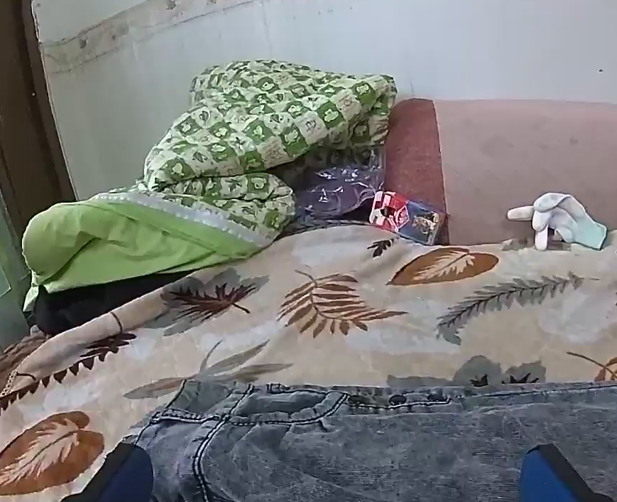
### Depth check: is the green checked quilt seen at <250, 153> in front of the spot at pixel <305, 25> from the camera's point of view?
yes

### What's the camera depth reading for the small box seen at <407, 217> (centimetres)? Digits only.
69

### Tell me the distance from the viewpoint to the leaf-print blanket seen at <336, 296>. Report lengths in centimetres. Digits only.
54

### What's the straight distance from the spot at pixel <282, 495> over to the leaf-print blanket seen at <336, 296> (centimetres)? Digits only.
34

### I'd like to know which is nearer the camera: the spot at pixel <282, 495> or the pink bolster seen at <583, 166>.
spot at pixel <282, 495>

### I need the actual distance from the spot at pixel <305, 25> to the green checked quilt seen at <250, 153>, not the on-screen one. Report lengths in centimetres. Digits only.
43

